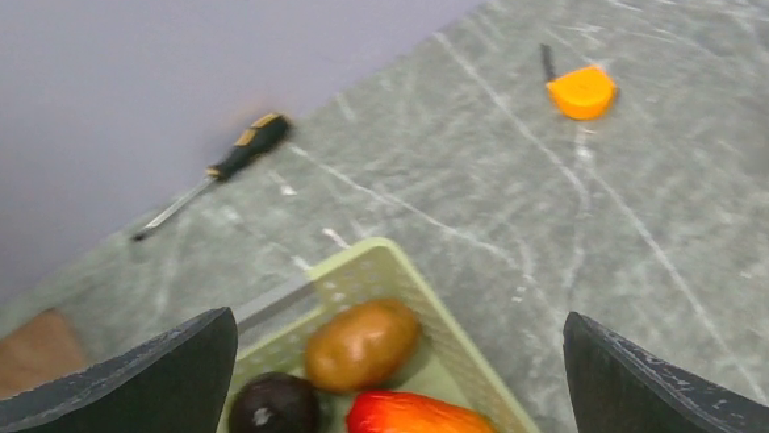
estimated width of the brown potato: 5.8 cm
the brown potato len: 8.6 cm
depth of the brown potato: 39.4 cm
